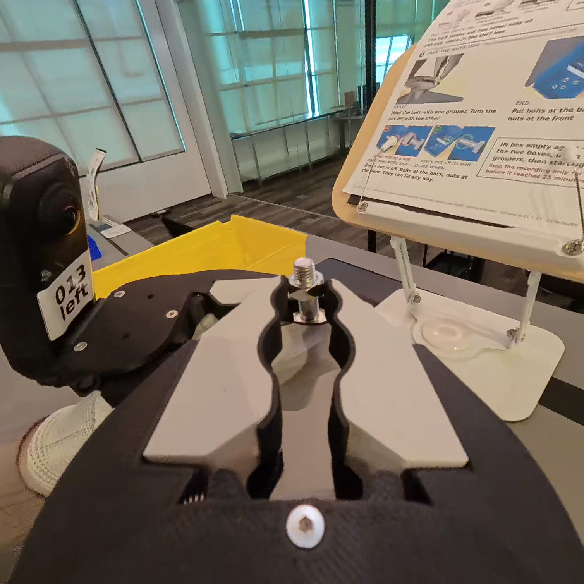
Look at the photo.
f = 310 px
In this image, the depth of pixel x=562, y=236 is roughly 232 mm.
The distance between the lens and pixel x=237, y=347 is 92 mm.
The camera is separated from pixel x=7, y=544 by 178 mm.
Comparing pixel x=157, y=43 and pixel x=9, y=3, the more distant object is pixel x=157, y=43.
